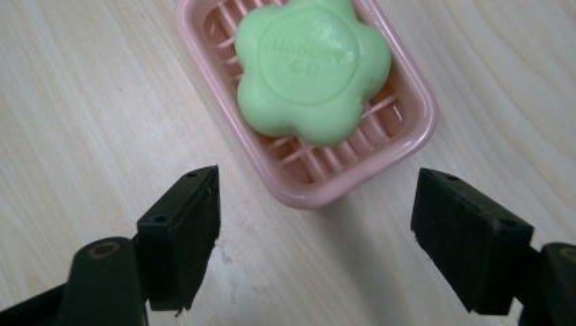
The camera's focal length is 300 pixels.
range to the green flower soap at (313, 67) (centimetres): 11.3
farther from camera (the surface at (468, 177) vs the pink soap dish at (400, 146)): surface at (468, 177)
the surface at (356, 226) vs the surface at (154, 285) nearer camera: surface at (154, 285)
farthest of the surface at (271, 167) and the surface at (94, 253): surface at (271, 167)
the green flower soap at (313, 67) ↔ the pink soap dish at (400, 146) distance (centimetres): 5.1
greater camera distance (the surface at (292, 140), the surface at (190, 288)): surface at (292, 140)
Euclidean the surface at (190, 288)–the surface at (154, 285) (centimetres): 1.0
